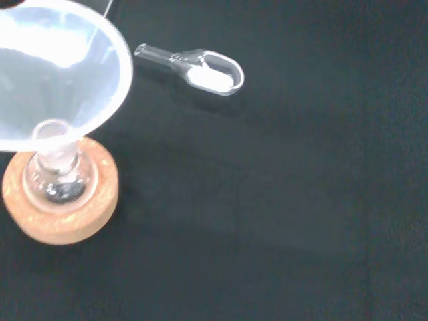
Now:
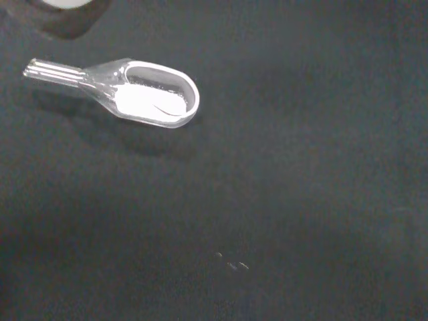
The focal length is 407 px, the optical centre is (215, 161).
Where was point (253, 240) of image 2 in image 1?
[273, 163]
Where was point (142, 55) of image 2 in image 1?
[203, 49]
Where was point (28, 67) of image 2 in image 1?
[138, 49]
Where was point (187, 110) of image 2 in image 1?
[234, 85]
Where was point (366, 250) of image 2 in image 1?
[338, 174]
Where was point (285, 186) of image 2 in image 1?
[292, 135]
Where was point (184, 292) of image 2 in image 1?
[234, 187]
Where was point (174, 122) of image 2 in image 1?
[226, 91]
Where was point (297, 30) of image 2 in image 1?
[301, 40]
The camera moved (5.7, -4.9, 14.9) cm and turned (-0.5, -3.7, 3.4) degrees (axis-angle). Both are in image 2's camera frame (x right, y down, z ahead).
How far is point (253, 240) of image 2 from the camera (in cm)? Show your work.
In image 1: (273, 163)
Lens distortion: small
Corrected for the turn = (273, 163) rotated by (0.5, 3.7, -3.4) degrees = (300, 155)
Shift in y = 155 − 240 = -85 px
Pixels from centre = 155 − 161 = -6 px
Depth = (focal length × move down − pixels from centre × move ahead) ÷ shift = (407 × (-4.9) − (-6) × 14.9) ÷ (-85) = (-1994.3 − (-89.4)) ÷ (-85) = -1904.9 ÷ (-85) = 22.4 cm
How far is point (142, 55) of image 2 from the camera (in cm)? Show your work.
In image 1: (203, 49)
Lens distortion: small
Corrected for the turn = (203, 49) rotated by (0.5, 3.7, -3.4) degrees = (223, 45)
Shift in x = 223 − 142 = 81 px
Pixels from centre = 223 − 215 = 8 px
Depth = (focal length × move right − pixels from centre × move ahead) ÷ shift = (407 × 5.7 − 8 × 14.9) ÷ 81 = (2319.9 − 119.2) ÷ 81 = 2200.7 ÷ 81 = 27.2 cm
